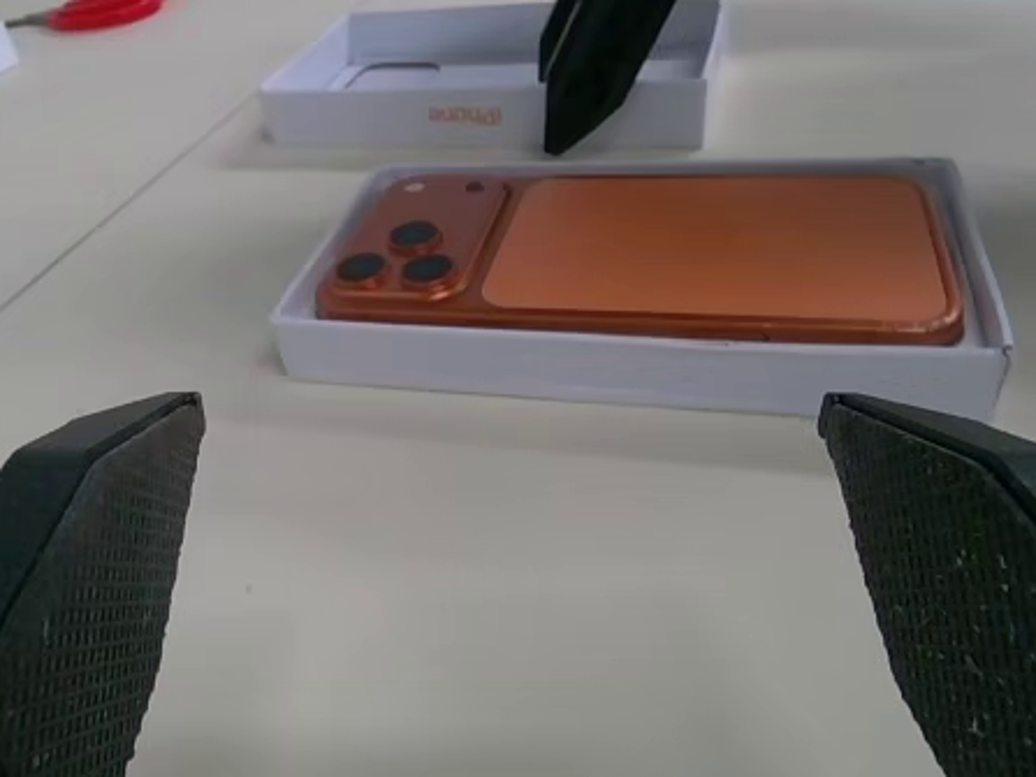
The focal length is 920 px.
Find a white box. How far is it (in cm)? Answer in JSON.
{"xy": [636, 367], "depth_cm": 21.3}
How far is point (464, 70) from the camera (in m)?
0.412
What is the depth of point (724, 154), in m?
0.310
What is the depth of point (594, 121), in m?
0.311
